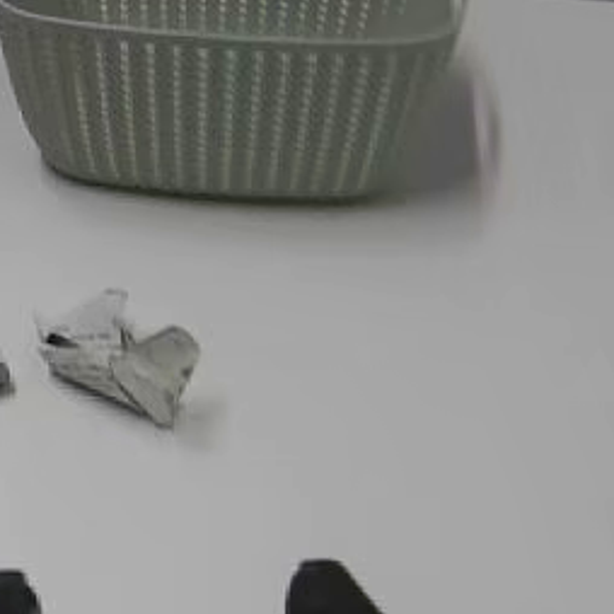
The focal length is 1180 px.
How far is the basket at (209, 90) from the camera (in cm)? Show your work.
Actual size: about 18.9 cm
Edges: (1, 38), (455, 38)
Size in pixels = 455 - 1 = 454 px
Distance from the camera = focal length * actual size / size in pixels = 1180 * 18.9 / 454 = 49.1 cm
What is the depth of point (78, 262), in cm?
52.3
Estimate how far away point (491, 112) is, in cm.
60.0
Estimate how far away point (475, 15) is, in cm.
65.7
